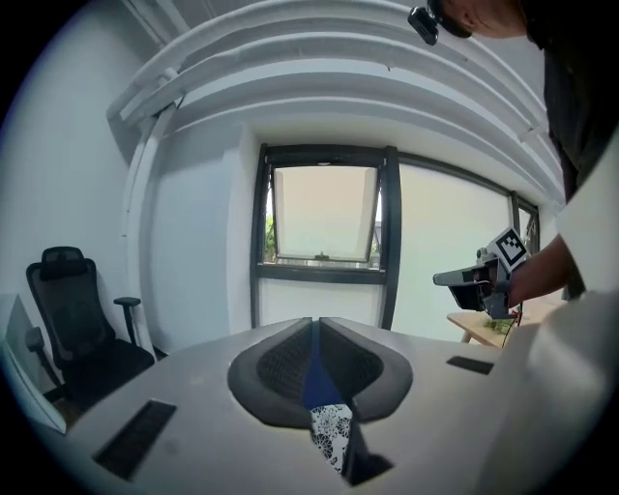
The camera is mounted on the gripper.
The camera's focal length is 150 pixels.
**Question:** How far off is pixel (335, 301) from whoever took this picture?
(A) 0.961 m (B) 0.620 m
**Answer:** A

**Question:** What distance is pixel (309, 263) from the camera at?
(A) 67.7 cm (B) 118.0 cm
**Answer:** B

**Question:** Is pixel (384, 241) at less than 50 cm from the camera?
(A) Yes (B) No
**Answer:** B

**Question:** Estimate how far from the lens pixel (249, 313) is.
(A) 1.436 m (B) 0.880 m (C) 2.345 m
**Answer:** B

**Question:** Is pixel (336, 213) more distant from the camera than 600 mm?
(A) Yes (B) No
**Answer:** A

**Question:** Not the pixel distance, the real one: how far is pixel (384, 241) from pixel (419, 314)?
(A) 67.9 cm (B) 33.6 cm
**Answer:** A

